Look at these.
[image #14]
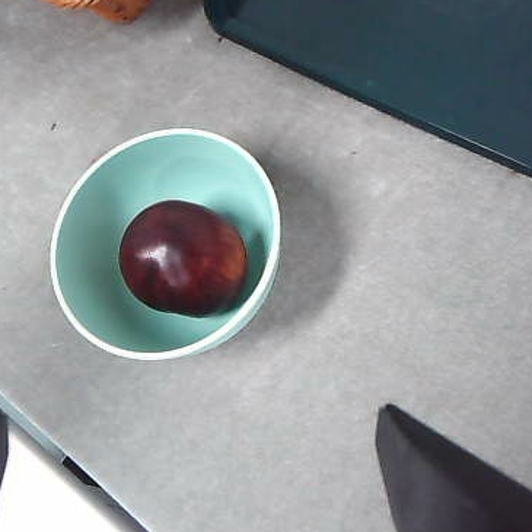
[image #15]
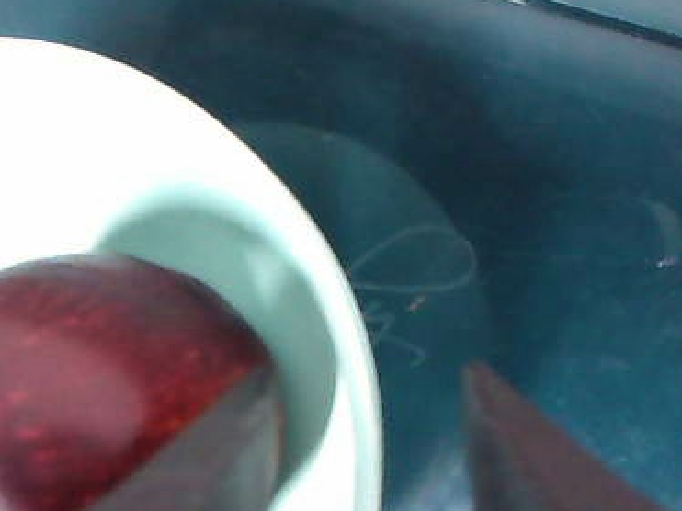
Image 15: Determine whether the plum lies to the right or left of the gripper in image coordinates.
left

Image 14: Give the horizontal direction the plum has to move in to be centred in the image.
right

